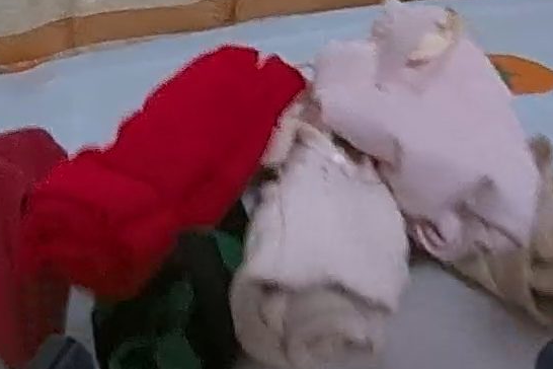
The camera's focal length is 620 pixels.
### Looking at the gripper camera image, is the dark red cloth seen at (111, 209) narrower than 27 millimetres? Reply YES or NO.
NO.

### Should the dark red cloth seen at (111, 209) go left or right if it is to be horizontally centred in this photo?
right

